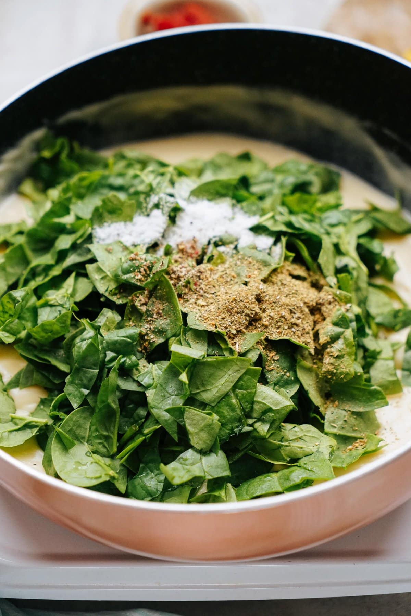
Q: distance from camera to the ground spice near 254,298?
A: 43.1cm
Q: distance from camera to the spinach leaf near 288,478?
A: 40.5cm
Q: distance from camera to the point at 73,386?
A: 42.1cm
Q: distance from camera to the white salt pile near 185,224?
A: 46.3cm
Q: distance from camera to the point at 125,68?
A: 53.5cm
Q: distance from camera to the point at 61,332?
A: 43.5cm
